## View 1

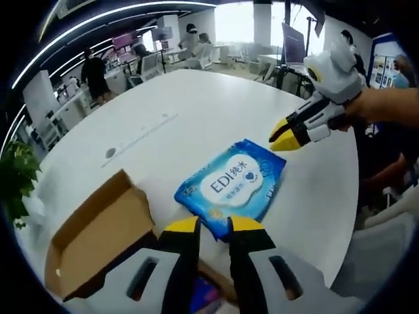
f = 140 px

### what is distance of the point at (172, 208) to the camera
Approx. 22.0 cm

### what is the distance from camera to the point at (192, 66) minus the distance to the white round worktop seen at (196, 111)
Approx. 191.9 cm

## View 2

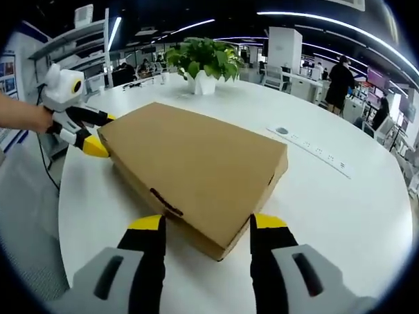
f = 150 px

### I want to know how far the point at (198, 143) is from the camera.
Approx. 17.2 cm

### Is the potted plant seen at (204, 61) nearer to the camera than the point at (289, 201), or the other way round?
The point at (289, 201)

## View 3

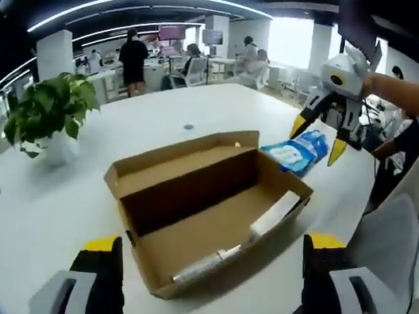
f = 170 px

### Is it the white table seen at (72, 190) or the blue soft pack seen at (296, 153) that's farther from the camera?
The blue soft pack

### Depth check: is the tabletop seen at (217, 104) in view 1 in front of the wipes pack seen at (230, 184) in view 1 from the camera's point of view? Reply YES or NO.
NO

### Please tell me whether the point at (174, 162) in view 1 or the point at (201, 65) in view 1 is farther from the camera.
The point at (201, 65) in view 1

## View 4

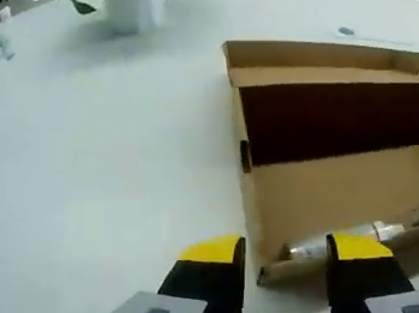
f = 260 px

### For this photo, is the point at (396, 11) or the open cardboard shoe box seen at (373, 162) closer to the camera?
The open cardboard shoe box seen at (373, 162)

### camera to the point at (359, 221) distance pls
Approx. 21.2 cm

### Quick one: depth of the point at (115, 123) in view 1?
Approx. 42.9 cm

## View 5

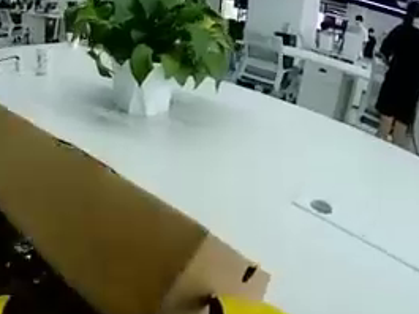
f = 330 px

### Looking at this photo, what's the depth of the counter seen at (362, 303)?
Approx. 33.5 cm

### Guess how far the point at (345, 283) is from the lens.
Approx. 36.4 cm

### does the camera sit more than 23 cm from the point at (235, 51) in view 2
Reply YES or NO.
YES

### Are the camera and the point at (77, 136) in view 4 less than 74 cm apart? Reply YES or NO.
YES

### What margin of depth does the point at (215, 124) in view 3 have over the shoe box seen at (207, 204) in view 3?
Approx. 29.7 cm

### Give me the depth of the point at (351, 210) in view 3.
Approx. 30.4 cm

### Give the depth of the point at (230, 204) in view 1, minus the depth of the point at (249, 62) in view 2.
-481.4 cm

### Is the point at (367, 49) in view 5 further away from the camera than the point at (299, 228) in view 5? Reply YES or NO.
YES

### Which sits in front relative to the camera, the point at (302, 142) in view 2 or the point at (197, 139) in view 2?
The point at (197, 139) in view 2

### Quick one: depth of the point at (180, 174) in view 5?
Approx. 53.0 cm

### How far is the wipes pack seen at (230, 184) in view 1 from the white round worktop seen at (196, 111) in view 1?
Approx. 29.6 cm

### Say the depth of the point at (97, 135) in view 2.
Approx. 39.0 cm

